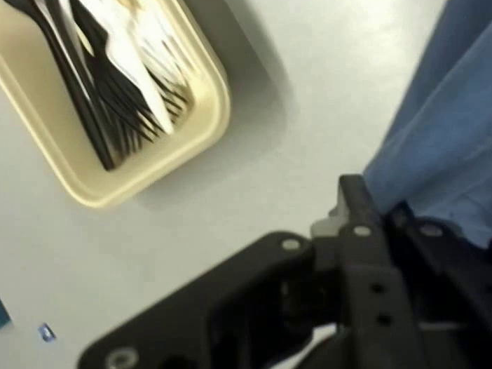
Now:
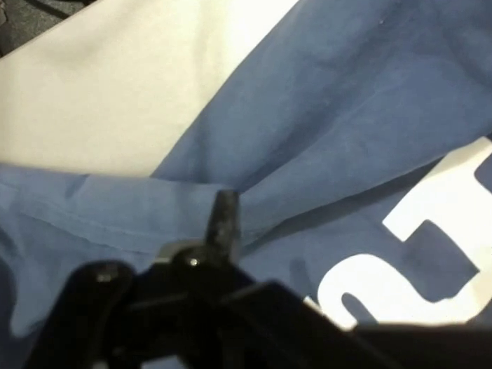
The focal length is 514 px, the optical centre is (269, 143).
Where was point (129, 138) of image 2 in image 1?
out of view
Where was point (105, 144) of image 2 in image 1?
out of view
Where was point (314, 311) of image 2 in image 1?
on the gripper
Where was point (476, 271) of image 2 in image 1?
out of view
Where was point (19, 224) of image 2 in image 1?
out of view
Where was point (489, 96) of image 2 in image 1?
out of view
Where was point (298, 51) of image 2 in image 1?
out of view
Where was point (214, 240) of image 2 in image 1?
on the gripper
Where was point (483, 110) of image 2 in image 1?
out of view
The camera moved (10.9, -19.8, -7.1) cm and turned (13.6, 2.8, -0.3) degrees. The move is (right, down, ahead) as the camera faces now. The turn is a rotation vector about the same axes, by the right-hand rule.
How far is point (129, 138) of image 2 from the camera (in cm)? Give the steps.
Same point in image 1: out of view, so can't triangulate
Depth by eye ≈ 33.0 cm
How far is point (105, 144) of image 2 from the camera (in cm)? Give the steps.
Same point in image 1: out of view, so can't triangulate
Depth by eye ≈ 33.9 cm
